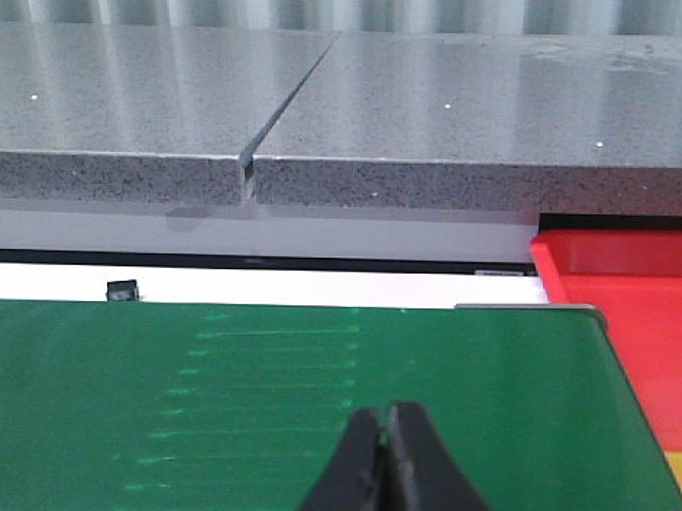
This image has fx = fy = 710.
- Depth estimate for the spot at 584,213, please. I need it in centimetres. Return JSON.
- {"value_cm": 51.3}
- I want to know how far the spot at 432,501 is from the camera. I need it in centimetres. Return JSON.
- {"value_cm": 8.2}
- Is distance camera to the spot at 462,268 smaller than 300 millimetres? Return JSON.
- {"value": false}
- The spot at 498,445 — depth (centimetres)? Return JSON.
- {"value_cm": 27.8}
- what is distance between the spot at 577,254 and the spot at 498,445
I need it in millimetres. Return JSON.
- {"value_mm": 296}
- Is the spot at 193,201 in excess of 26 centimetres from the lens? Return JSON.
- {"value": true}
